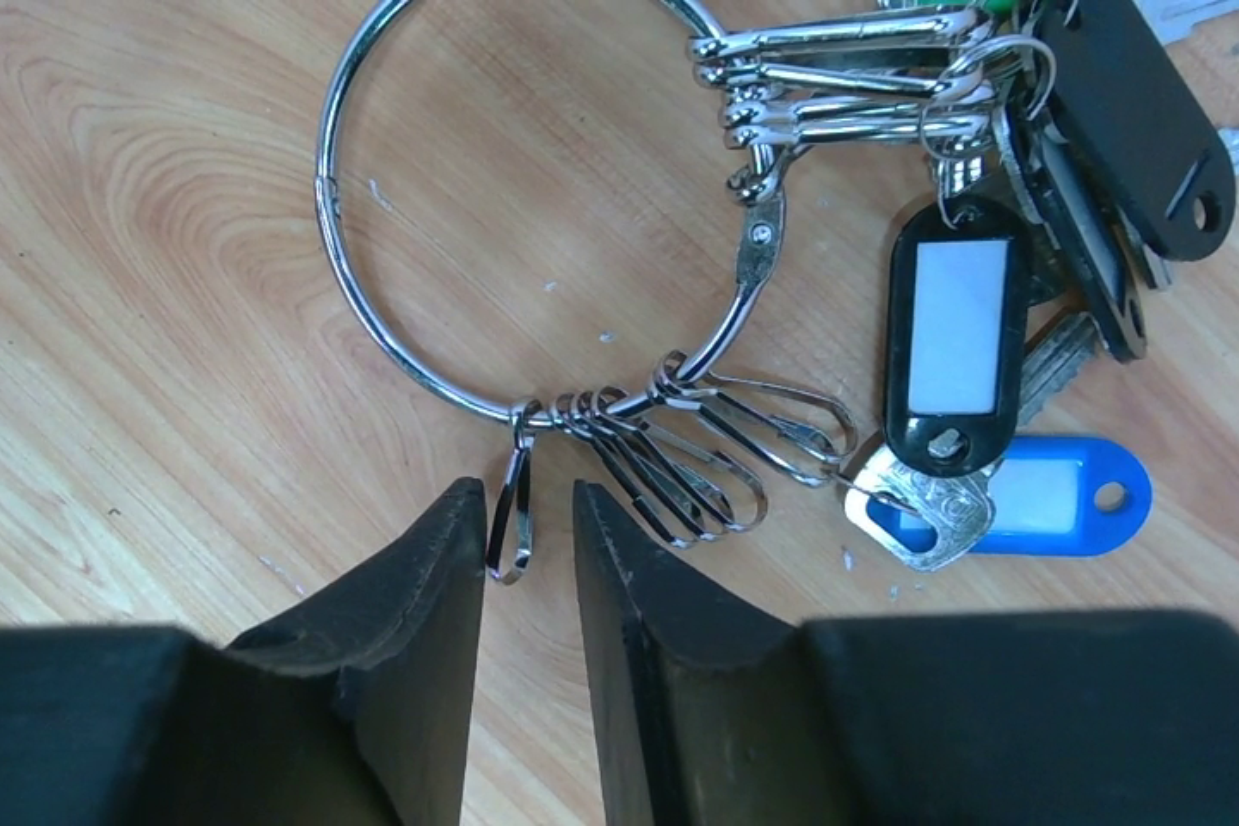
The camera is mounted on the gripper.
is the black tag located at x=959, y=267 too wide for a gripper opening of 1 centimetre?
yes
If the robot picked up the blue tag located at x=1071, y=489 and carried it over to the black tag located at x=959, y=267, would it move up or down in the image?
up
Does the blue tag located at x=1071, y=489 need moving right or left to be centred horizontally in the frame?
left
